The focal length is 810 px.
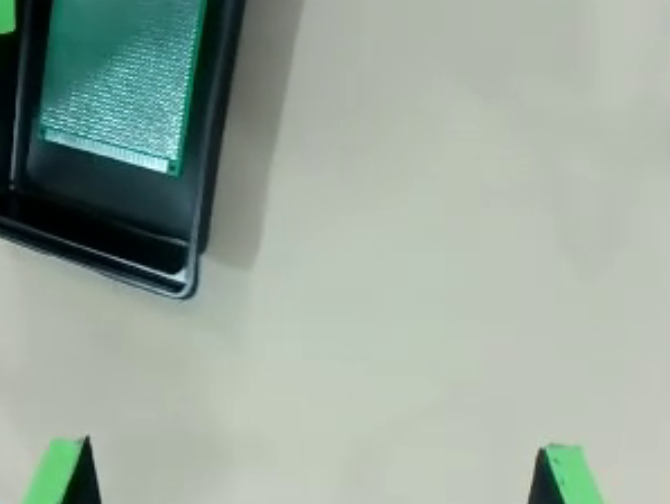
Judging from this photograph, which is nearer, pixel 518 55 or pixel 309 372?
pixel 518 55

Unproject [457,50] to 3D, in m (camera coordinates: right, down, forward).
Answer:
(0.044, -0.072, 0.280)

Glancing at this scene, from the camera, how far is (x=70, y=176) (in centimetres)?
37.1

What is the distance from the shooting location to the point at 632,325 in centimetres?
27.0

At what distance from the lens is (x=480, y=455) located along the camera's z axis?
1.001 feet

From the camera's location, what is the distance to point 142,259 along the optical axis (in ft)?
1.113

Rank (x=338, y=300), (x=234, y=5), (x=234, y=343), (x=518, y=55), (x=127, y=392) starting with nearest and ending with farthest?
(x=518, y=55), (x=234, y=5), (x=338, y=300), (x=234, y=343), (x=127, y=392)

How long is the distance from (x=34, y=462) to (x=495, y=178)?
0.309m

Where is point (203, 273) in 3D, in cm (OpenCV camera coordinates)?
(-5.7, 0.9, 34.8)

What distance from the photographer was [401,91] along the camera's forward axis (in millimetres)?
292

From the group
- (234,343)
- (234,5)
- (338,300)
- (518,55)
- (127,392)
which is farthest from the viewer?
(127,392)

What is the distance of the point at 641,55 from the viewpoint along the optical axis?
0.825 feet

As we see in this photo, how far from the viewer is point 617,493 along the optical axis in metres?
0.283

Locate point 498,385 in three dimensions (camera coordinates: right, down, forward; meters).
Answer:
(0.062, 0.051, 0.297)

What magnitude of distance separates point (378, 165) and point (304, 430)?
120mm

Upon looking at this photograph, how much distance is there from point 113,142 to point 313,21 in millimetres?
113

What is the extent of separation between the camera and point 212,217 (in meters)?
0.340

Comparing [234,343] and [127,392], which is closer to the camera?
[234,343]

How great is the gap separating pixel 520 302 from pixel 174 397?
17.3 cm

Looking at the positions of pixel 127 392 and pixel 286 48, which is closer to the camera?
pixel 286 48

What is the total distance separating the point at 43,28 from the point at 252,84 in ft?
0.393

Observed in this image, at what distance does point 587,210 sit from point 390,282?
0.268 feet

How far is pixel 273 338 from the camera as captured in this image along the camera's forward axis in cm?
33.8
